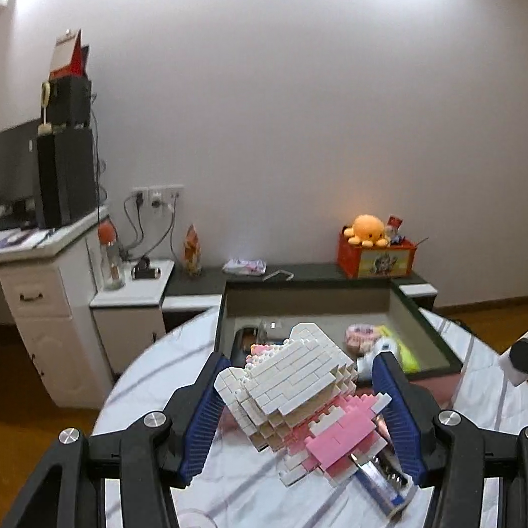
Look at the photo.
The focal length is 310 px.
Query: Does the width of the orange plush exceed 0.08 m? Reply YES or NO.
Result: YES
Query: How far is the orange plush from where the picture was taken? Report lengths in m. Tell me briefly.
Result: Maybe 1.28 m.
